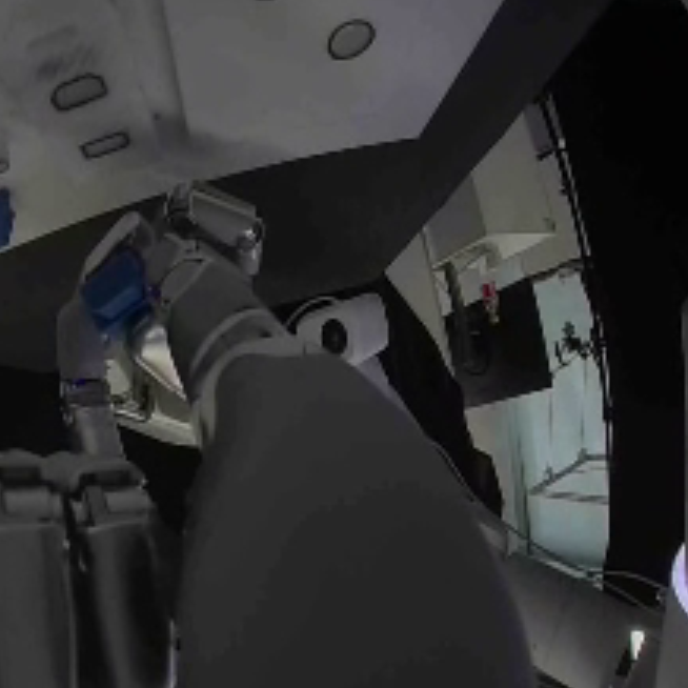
Operator: Pixel (130, 48) and pixel (370, 61): which of them is farther from the lens?
Robot: pixel (370, 61)
Operator: How far away does pixel (222, 162) sit from the point where this was shot?
Robot: 254 mm
Operator: Less than 600 mm from the camera: is that where pixel (20, 323) is? Yes or no?
Robot: yes
Operator: Please report the distance between the lens and pixel (71, 241).
Robot: 265 mm
Operator: Of pixel (323, 250) and pixel (471, 377), which sits deeper in the scene?
Robot: pixel (471, 377)
Operator: How much distance lies between pixel (20, 323) and pixel (222, 162), point to point?
Robot: 290 mm
